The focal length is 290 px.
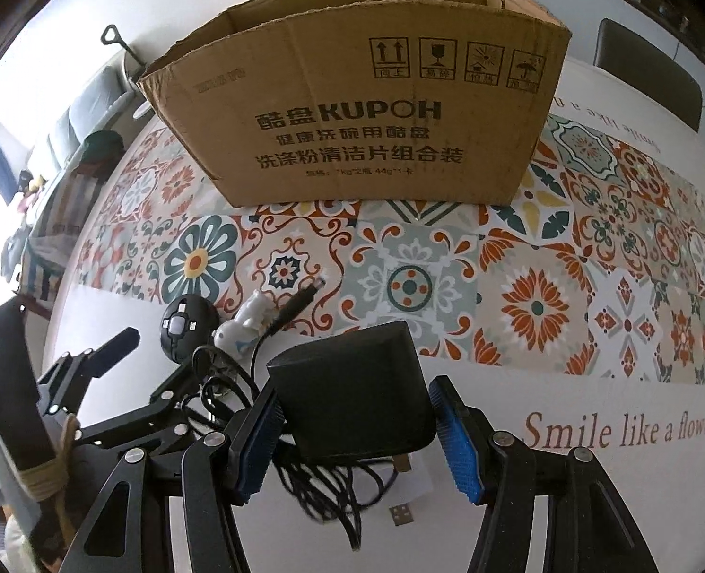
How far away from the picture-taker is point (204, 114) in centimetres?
13.9

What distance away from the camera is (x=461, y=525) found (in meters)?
0.13

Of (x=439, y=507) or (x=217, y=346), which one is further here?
(x=217, y=346)

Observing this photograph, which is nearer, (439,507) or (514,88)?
(514,88)

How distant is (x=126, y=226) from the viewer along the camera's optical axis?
0.933 ft

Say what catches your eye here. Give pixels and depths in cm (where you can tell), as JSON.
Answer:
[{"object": "loose USB plug", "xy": [401, 515], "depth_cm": 12.8}, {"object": "black power adapter", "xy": [354, 394], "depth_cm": 9.5}, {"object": "white table", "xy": [642, 490]}]

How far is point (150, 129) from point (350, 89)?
0.50m

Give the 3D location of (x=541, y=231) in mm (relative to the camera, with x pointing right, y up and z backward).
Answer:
(146, 45, -189)

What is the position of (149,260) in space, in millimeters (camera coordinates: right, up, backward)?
(-211, 31, -251)

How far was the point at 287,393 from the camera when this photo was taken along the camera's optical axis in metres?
0.10

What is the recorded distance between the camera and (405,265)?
197 mm

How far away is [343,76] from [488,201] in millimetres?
138

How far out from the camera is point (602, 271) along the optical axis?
0.553 feet

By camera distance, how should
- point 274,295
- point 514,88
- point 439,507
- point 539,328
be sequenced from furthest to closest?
point 274,295
point 539,328
point 439,507
point 514,88

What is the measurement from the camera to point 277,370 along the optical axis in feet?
0.33

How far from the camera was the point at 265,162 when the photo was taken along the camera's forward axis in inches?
7.25

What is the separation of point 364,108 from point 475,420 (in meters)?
0.15

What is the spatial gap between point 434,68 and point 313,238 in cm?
14.9
